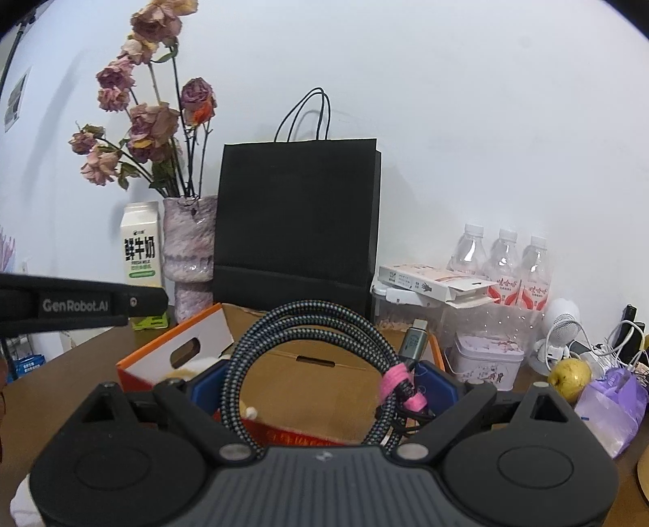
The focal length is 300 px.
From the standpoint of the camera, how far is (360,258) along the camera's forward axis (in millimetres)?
404

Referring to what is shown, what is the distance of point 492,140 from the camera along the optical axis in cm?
41.0

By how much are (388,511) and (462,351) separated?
393 mm

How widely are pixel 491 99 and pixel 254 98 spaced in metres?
0.44

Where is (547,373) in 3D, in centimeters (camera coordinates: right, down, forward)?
(38.5, 14.0, 40.5)

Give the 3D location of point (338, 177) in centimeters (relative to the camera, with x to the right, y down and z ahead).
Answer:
(1.6, -15.4, 38.7)

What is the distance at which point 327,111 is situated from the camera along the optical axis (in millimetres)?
470

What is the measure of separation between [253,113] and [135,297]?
0.53 metres

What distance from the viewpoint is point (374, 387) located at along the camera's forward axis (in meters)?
0.39

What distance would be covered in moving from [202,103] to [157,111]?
0.252ft

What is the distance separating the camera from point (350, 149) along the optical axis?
1.213ft

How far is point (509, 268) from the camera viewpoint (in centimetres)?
43.8

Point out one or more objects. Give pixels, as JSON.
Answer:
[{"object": "coiled cable", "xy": [308, 324]}]

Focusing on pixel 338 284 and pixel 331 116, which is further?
pixel 331 116

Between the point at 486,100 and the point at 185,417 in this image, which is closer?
the point at 185,417

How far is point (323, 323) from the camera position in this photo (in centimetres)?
13.8

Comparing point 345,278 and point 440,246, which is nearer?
point 345,278

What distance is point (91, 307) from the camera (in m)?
0.09
